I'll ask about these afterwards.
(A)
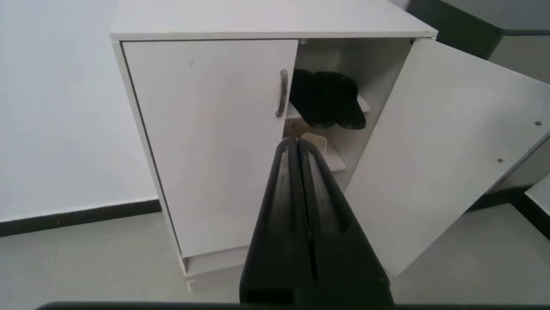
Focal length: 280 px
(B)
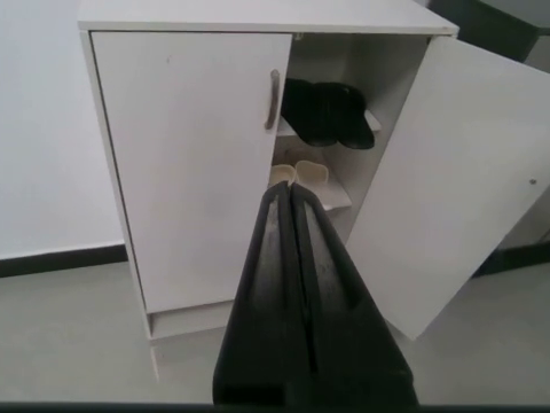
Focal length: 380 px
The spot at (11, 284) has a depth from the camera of 97.4 cm.
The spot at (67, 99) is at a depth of 72.0 cm.
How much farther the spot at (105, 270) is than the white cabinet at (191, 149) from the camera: 50.1 cm.
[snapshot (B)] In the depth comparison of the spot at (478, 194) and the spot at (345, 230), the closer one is the spot at (478, 194).
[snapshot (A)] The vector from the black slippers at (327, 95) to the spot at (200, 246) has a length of 50.6 cm.
